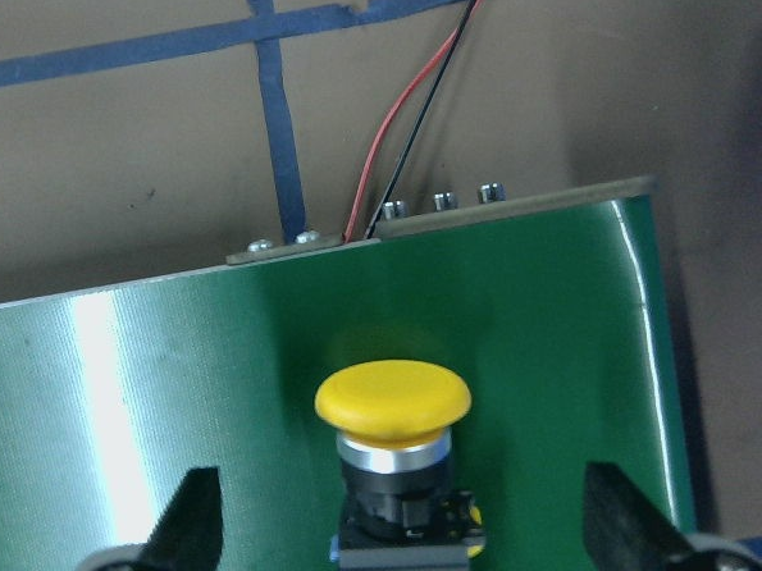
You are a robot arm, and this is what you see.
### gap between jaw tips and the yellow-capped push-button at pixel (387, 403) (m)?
The gap is 0.022 m.

